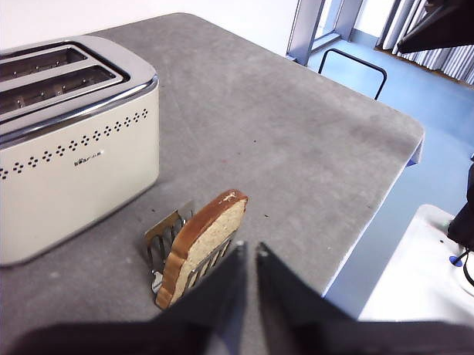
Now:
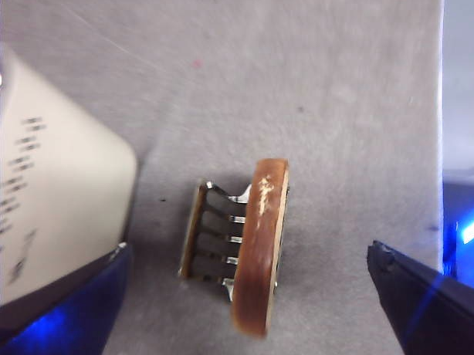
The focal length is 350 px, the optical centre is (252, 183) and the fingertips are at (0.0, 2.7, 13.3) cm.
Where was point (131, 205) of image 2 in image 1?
[131, 201]
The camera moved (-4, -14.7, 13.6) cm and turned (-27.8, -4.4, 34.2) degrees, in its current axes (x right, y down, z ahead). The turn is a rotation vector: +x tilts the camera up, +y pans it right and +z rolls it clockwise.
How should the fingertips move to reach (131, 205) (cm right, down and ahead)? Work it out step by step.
Same point in image 1: (131, 201)
Lens distortion: small
Corrected for the turn = (131, 201) rotated by (27.8, 4.4, -34.2) degrees = (135, 96)
Disparity in y = 96 - 205 = -109 px
Pixels from centre = 96 - 183 = -87 px
Depth = (focal length · move down - pixels from centre · move ahead) / disparity = (350 · (-14.7) - (-87) · 13.6) / (-109) = (-5145 - (-1183.2)) / (-109) = -3961.8 / (-109) = 36.3 cm
Right of the camera ≈ -12.4 cm
Down from the camera ≈ 2.3 cm
From the fingertips = (right, down, depth) - fingertips = (-12.4, 2.3, 36.3) - (0.0, 2.7, 13.3) = (-12.4, -0.4, 23.0) cm
Between the fingers? no
